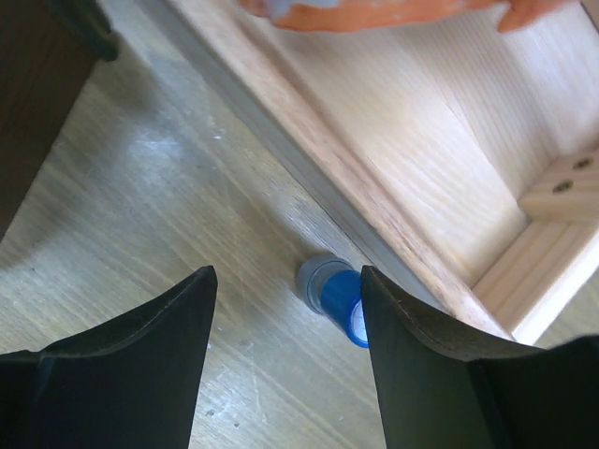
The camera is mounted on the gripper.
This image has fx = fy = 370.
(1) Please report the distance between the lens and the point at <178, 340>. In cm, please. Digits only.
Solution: 10.1
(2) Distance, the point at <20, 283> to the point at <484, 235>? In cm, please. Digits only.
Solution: 26.2
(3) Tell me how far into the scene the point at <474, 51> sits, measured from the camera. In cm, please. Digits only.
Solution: 22.5
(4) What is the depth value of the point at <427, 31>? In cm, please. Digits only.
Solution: 21.7
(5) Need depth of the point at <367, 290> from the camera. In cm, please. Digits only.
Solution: 13.3
